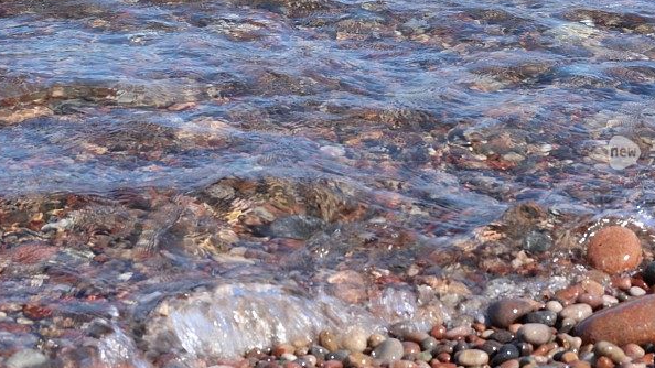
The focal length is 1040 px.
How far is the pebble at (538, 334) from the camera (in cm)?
400.8
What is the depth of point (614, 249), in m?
4.62
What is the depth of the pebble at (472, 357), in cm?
389.6
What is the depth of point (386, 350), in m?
3.97
